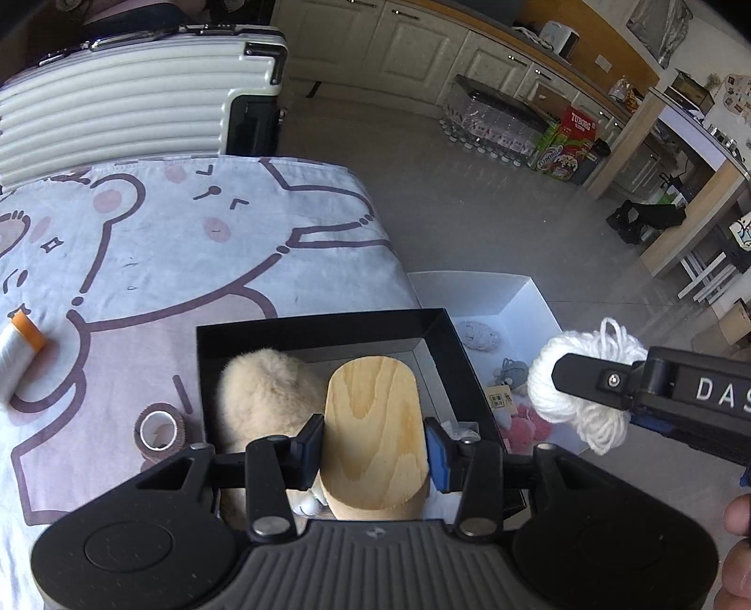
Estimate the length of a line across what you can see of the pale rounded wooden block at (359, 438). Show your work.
Actual size ≈ 3.9 cm
Edges: (324, 438), (424, 438)
Apparent size = 424 − 324 = 100 px
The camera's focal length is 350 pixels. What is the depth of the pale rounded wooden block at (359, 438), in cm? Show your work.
Depth = focal length × actual size ÷ apparent size = 350 × 3.9 ÷ 100 = 13.7 cm
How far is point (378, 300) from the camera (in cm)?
36.9
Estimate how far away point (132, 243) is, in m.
0.31
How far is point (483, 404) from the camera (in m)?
0.26
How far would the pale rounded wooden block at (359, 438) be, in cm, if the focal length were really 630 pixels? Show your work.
Depth = focal length × actual size ÷ apparent size = 630 × 3.9 ÷ 100 = 24.6 cm
